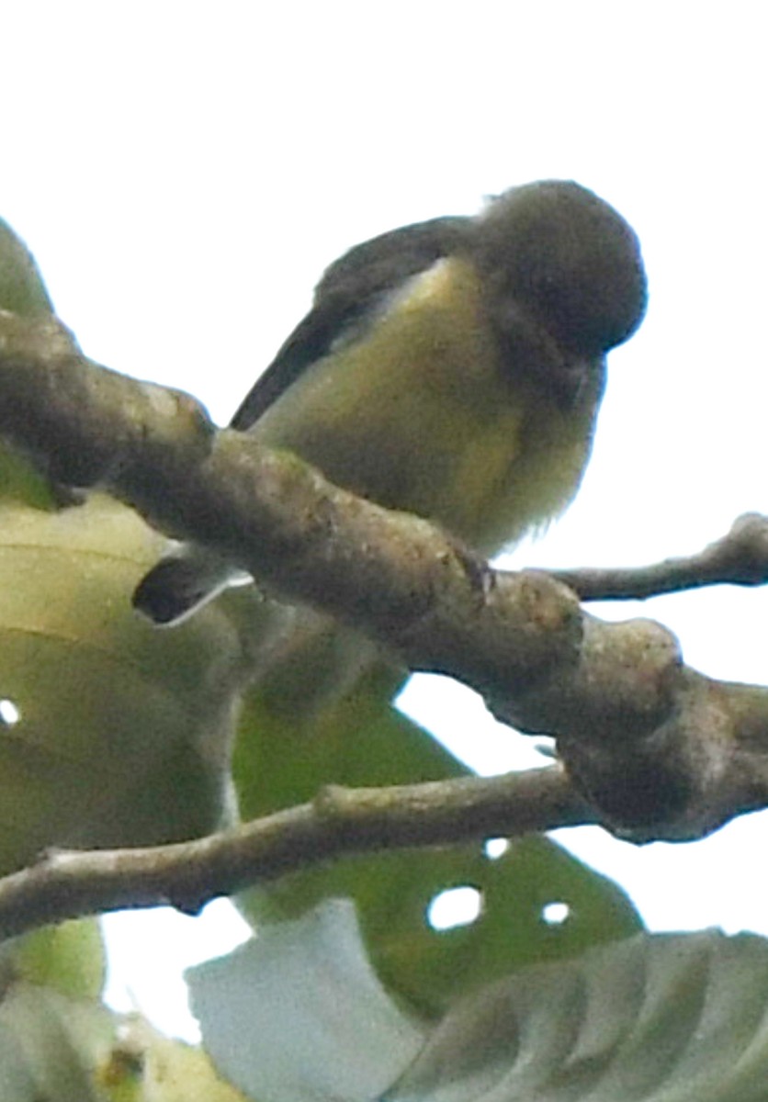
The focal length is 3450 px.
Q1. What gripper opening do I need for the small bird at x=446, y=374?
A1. 4.7 cm.

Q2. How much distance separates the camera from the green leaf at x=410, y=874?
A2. 44.0 cm.

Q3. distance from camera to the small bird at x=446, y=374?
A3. 47.4 cm.

